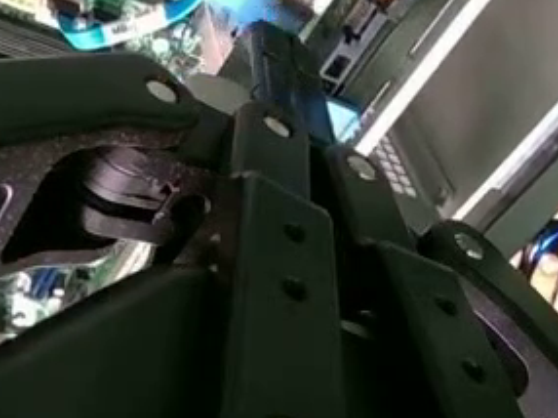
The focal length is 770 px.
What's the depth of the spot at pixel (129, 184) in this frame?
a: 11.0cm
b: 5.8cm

a

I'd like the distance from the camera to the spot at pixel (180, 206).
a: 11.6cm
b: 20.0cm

a

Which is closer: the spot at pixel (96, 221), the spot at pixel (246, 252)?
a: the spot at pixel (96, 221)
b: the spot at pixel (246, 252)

b

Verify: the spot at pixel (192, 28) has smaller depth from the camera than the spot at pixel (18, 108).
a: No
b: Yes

a

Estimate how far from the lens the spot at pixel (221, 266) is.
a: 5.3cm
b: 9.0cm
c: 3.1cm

b

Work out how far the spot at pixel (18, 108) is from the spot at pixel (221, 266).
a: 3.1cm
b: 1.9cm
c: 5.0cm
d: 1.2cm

a

